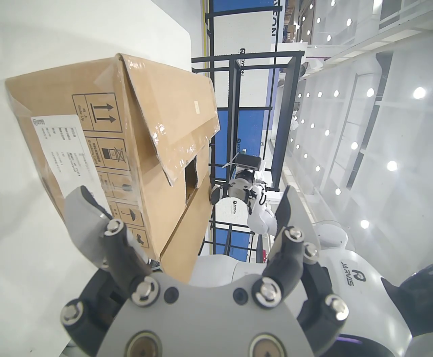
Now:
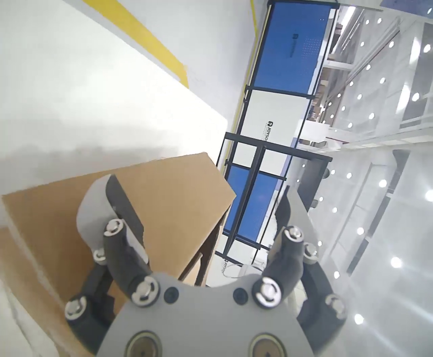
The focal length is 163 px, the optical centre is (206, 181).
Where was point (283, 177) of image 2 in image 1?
[269, 107]
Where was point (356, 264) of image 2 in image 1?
[355, 177]
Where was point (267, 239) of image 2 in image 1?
[267, 175]
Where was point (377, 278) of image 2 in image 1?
[376, 184]
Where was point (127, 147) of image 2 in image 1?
[97, 37]
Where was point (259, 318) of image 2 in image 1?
on the gripper
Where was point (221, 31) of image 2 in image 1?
out of view
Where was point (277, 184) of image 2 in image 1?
[265, 118]
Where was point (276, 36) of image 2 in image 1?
out of view
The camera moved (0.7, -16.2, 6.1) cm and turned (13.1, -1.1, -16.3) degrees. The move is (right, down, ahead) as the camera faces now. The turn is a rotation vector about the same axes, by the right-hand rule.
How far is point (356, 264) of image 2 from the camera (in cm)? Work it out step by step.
In image 1: (355, 177)
Lens distortion: too large to triangulate
Depth ≈ 367.2 cm
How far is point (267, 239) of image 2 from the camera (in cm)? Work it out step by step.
In image 1: (267, 175)
Lens distortion: small
Corrected for the turn = (267, 175) rotated by (-13.1, 1.1, 16.3) degrees = (266, 231)
Disparity in y = 231 − 239 = -8 px, too small to triangulate
Depth ≈ 327.4 cm
